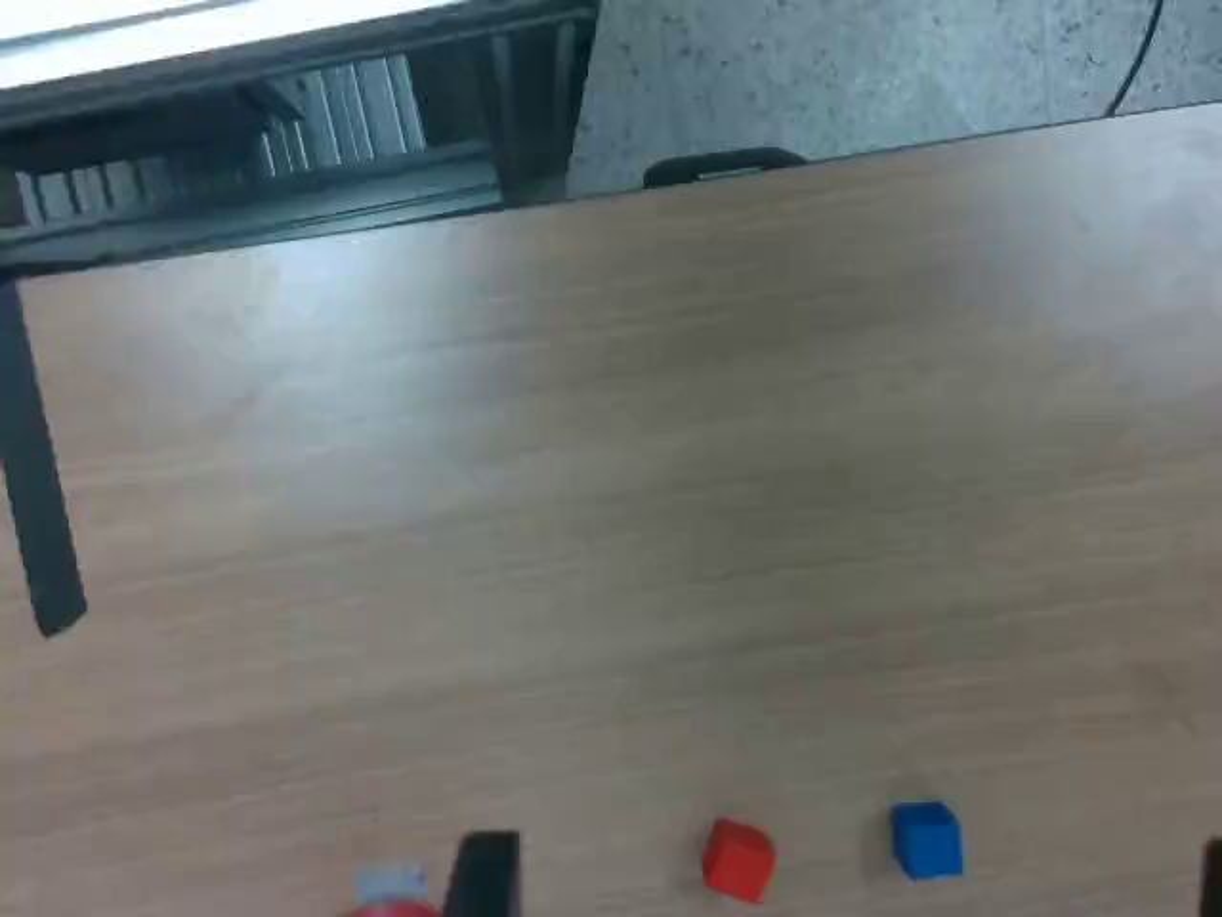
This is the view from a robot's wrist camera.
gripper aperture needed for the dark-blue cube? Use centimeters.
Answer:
Width-wise, the dark-blue cube comes in at 3.1 centimetres.
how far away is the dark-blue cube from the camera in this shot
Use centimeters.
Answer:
The camera sees the dark-blue cube at a depth of 54.0 centimetres.
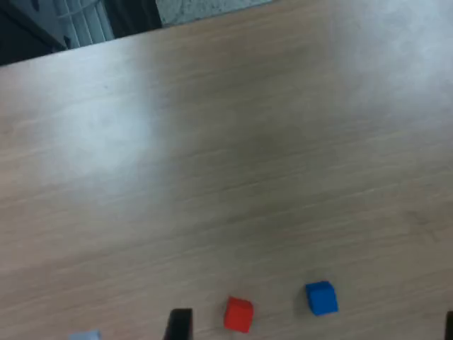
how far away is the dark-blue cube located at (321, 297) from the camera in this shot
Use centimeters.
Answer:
The camera sees the dark-blue cube located at (321, 297) at a depth of 44.7 centimetres.
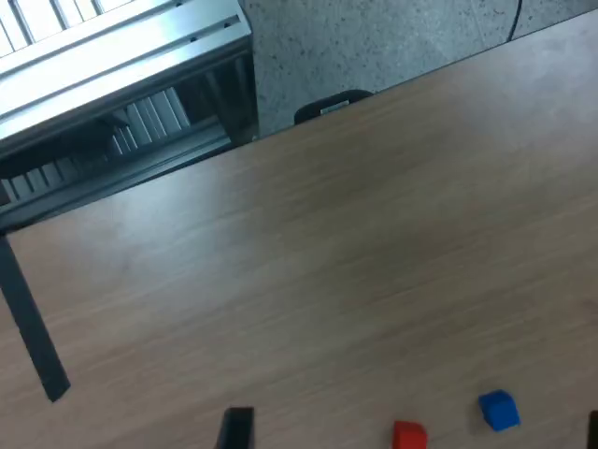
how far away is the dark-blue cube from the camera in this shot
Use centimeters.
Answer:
The camera sees the dark-blue cube at a depth of 52.8 centimetres.
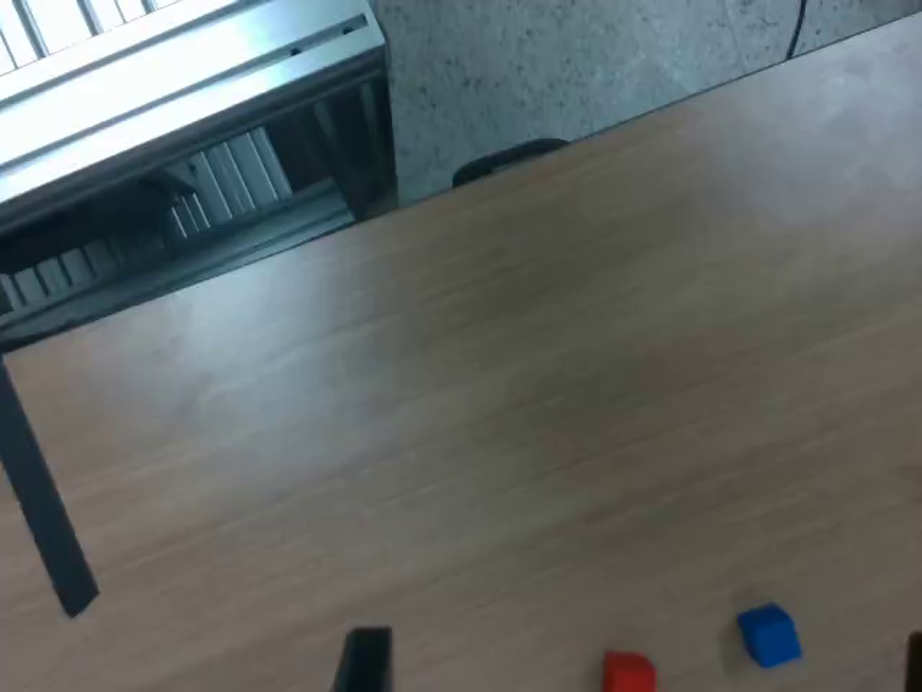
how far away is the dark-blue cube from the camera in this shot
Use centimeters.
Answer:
The camera sees the dark-blue cube at a depth of 52.1 centimetres.
